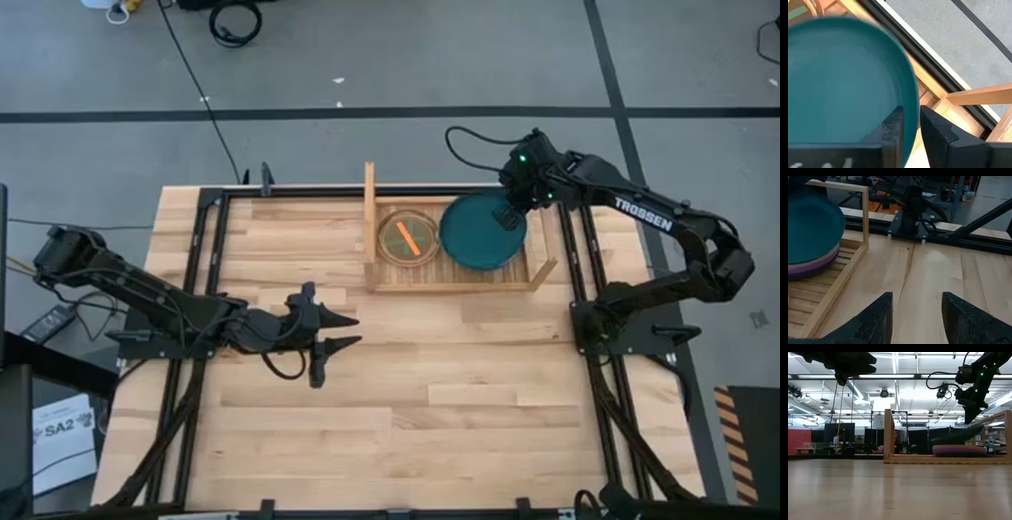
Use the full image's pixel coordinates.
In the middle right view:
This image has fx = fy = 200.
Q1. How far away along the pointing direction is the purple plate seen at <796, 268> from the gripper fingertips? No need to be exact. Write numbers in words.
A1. twenty-seven centimetres

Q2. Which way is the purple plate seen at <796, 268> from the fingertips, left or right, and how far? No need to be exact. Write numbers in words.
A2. twenty-two centimetres left

